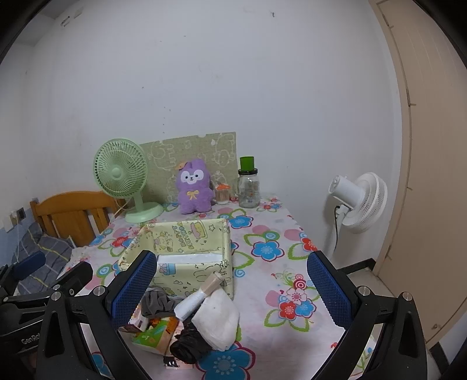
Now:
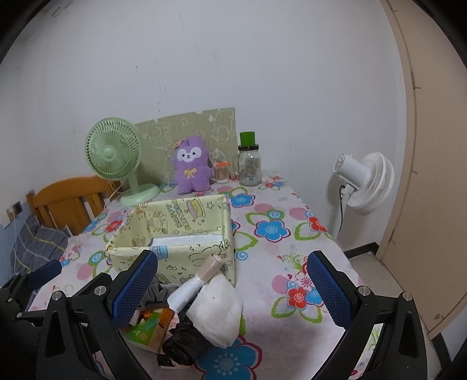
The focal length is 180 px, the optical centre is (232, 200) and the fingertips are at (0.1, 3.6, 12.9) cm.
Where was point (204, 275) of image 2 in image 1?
[207, 289]
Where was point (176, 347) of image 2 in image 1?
[182, 347]
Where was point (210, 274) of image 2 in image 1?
[211, 288]
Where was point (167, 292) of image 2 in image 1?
[174, 303]
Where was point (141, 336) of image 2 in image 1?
[149, 340]
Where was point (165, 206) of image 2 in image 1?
[171, 227]
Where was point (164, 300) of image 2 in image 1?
[171, 310]
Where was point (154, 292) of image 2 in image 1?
[163, 303]
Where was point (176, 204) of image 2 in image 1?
[181, 226]
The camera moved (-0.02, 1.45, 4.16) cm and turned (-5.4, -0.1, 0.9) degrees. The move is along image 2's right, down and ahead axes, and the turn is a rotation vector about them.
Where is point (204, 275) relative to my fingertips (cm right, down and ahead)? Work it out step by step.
Same point in image 1: (207, 289)
Lens distortion: small
Without the rotation = (207, 289) rotated by (5.4, 0.1, -0.9) degrees = (210, 269)
Shift in x = 210 - 204 = 6 px, too small to triangulate
Estimated depth ~ 19.9 cm
Right of the camera ~ -3.3 cm
Down from the camera ~ 8.8 cm
Offset = (right, down, depth) - fingertips = (-3.3, 8.8, 19.9) - (0.1, 3.6, 12.9) = (-3.4, 5.2, 7.0) cm
Between the fingers? no
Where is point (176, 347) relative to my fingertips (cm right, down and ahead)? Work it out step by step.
Same point in image 1: (182, 347)
Lens distortion: too large to triangulate
Estimated depth ~ 13.3 cm
Right of the camera ~ -5.7 cm
Down from the camera ~ 15.1 cm
Offset = (right, down, depth) - fingertips = (-5.7, 15.1, 13.3) - (0.1, 3.6, 12.9) = (-5.8, 11.5, 0.4) cm
Between the fingers? no
